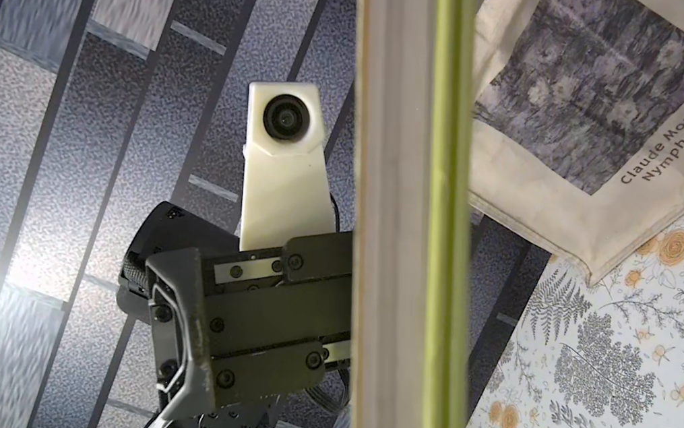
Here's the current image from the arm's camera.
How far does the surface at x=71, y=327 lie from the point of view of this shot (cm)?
71.8 cm.
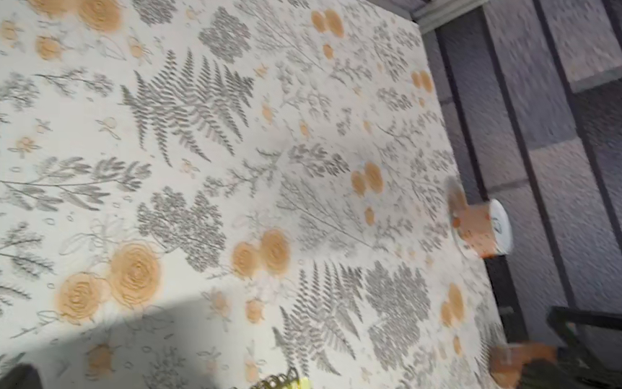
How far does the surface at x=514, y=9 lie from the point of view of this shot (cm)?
85.4 cm.
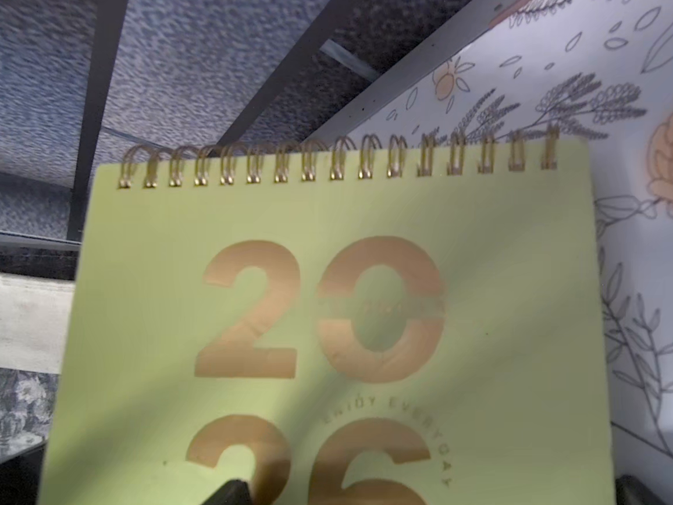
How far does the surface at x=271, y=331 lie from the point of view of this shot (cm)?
10.9 cm.
